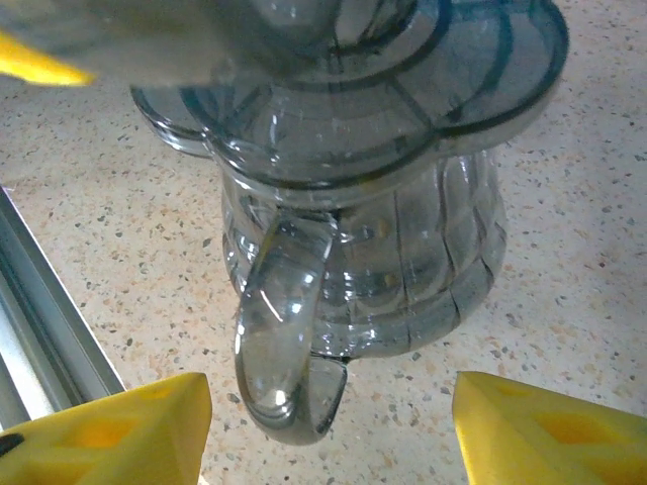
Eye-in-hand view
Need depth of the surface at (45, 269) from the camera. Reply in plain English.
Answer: The surface at (45, 269) sits about 19.2 cm away.
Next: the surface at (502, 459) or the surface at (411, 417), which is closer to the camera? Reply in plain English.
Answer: The surface at (502, 459), by the look of it.
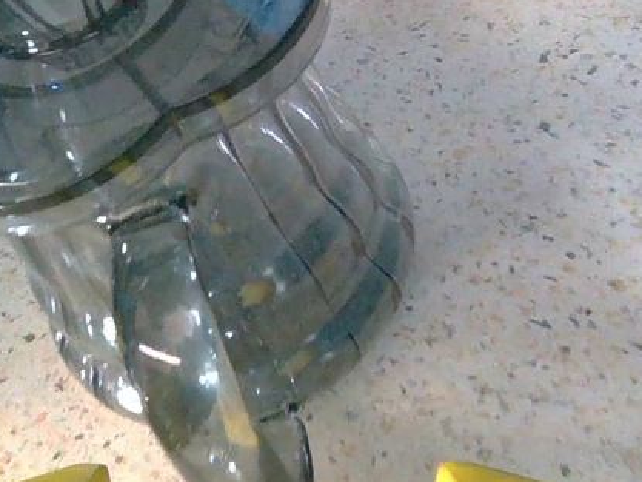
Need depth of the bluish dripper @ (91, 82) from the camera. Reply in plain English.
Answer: The bluish dripper @ (91, 82) sits about 9.1 cm away.
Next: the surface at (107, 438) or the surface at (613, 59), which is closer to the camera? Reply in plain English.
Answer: The surface at (107, 438), by the look of it.
